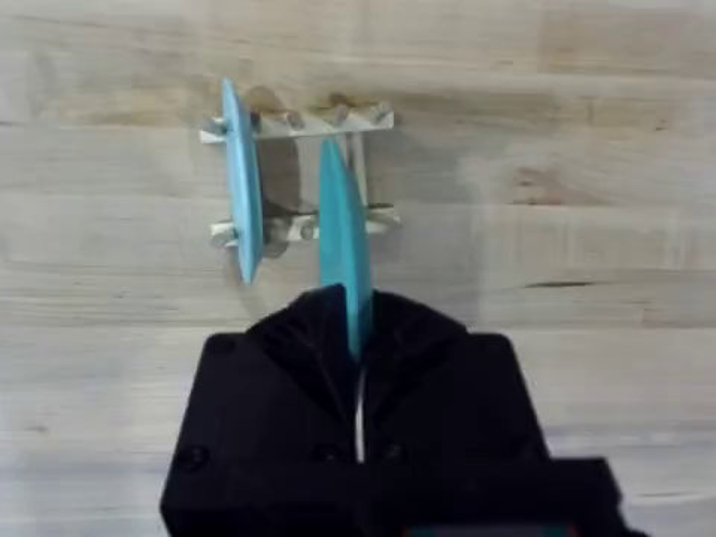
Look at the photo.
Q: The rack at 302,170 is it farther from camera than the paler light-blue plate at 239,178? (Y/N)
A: Y.
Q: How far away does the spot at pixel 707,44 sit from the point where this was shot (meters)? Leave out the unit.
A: 0.385
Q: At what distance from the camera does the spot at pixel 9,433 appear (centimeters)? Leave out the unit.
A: 38.3
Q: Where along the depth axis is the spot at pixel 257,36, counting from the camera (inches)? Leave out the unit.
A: 14.0
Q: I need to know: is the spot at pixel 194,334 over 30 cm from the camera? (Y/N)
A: Y.
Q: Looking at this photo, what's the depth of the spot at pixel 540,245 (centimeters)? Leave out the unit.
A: 39.8
